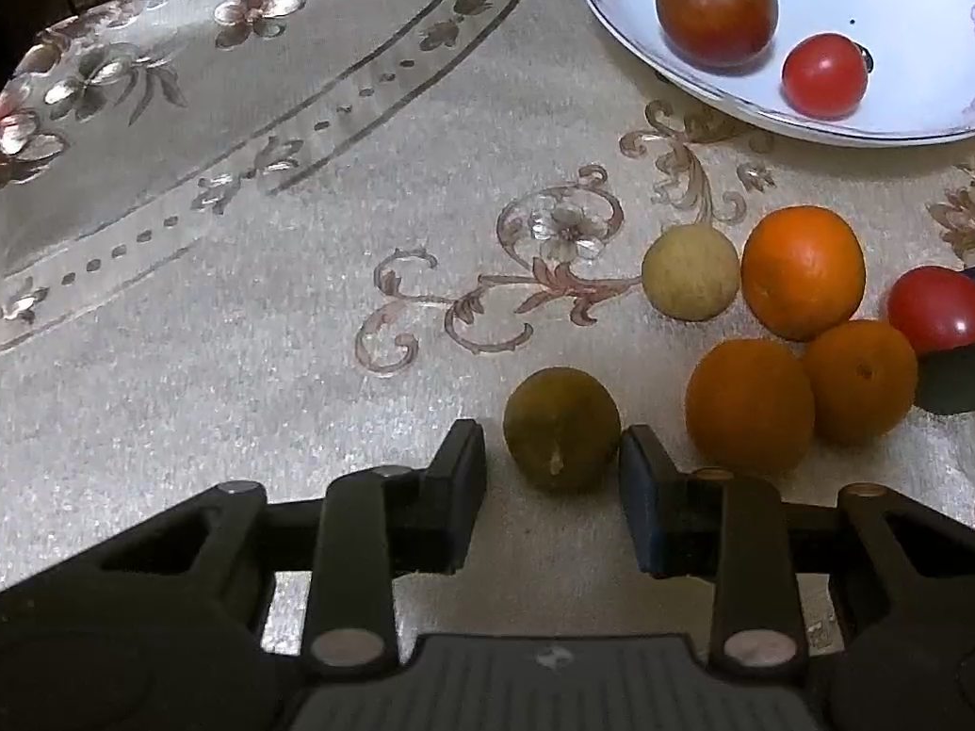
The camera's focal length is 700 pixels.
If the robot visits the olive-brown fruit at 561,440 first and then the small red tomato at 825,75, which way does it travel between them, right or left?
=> Right.
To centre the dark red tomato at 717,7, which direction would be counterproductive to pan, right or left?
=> Left.
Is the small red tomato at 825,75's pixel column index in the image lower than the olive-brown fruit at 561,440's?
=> No.
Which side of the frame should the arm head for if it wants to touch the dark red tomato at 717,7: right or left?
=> Right.
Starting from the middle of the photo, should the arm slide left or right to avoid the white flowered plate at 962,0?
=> Left.
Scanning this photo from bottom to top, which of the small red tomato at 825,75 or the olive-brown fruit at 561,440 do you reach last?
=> The small red tomato.
